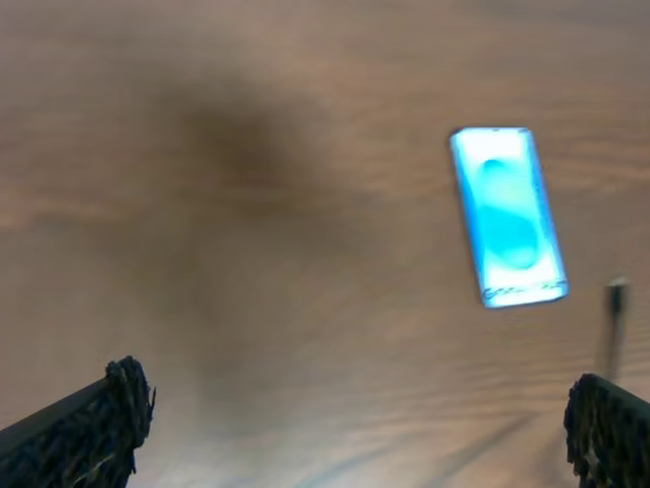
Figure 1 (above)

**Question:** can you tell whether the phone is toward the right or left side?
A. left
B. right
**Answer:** B

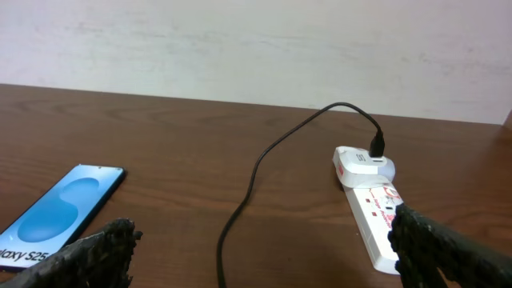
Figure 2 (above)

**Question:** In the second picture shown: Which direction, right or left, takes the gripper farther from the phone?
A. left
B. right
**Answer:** B

